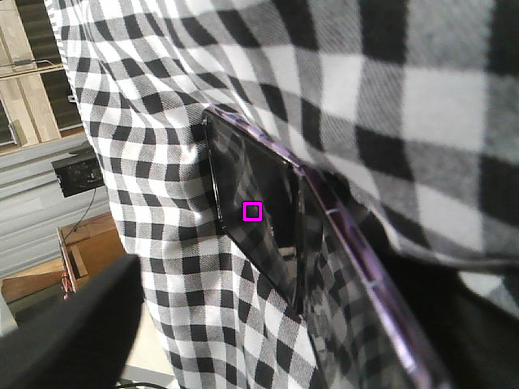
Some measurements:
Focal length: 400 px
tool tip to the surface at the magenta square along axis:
2.1 in
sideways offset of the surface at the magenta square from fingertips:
Left: 0.1 in
